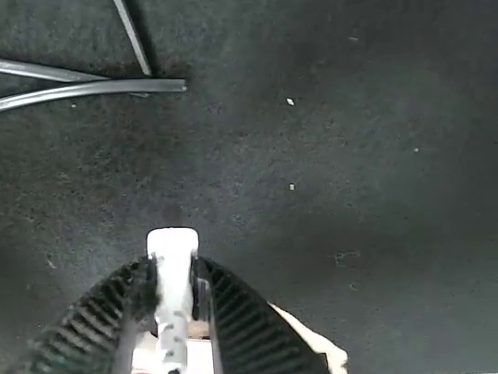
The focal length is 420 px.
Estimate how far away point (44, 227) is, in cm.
19.9
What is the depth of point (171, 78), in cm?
15.2
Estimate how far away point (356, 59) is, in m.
0.145
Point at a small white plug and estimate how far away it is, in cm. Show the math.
Location: (172, 247)
Opposite edges: (172, 228), (172, 369)
Apparent size = 369 − 228 = 141 px
Real size ≈ 4.3 cm
Distance = focal length × real size / apparent size = 420 × 4.3 / 141 = 12.8 cm
